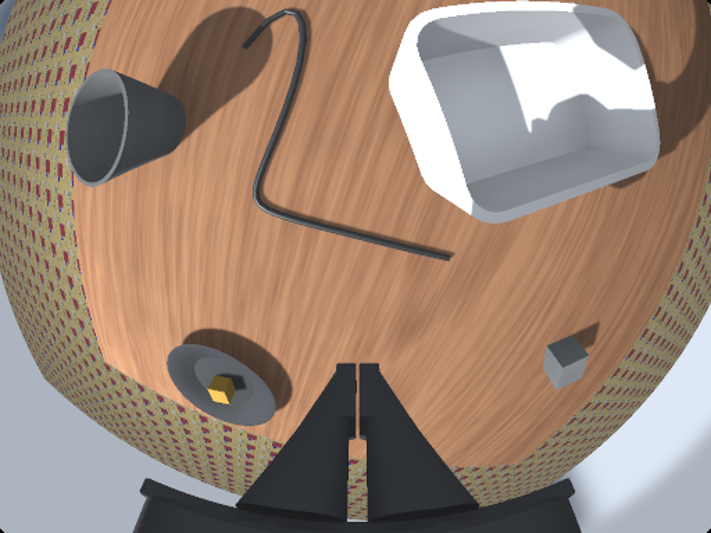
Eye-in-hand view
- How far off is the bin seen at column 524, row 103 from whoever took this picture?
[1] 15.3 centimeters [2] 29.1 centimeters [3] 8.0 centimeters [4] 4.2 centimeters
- 1
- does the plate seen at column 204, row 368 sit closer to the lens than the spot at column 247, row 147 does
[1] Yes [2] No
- 2
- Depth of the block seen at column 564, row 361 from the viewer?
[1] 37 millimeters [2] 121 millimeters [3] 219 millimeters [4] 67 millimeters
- 3
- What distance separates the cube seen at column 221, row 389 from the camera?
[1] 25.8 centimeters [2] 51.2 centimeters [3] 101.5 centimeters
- 1
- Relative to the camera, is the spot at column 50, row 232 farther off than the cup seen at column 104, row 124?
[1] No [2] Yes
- 2
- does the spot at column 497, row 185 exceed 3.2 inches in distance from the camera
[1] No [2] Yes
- 2
